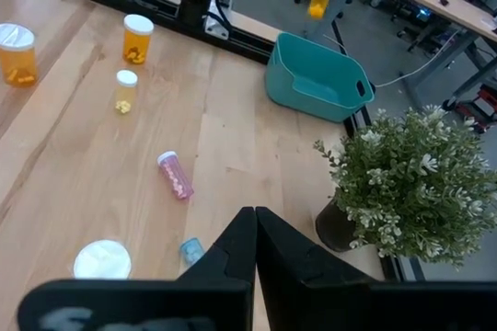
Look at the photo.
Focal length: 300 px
Which direction and how far sideways to align the fingertips with the pink bottle?
A. right by 83 millimeters
B. left by 83 millimeters
B
Does the plant lie closer than 100 millimeters to the tips of the claw?
A. Yes
B. No
B
